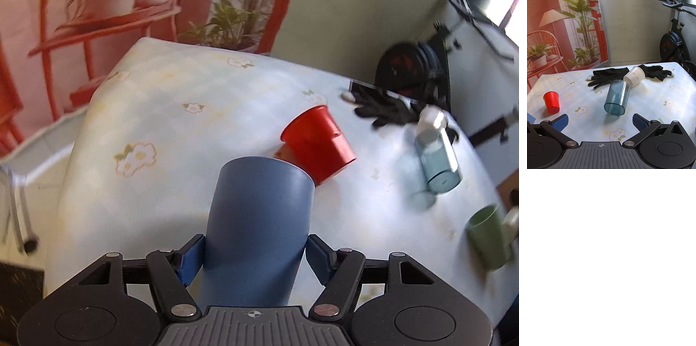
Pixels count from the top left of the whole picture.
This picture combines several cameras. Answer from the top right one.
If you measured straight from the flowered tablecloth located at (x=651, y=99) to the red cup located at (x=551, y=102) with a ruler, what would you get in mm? ~349 mm
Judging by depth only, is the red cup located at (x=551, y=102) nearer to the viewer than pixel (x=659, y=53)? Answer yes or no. yes
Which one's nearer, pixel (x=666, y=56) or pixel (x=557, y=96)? Pixel (x=557, y=96), it seems.
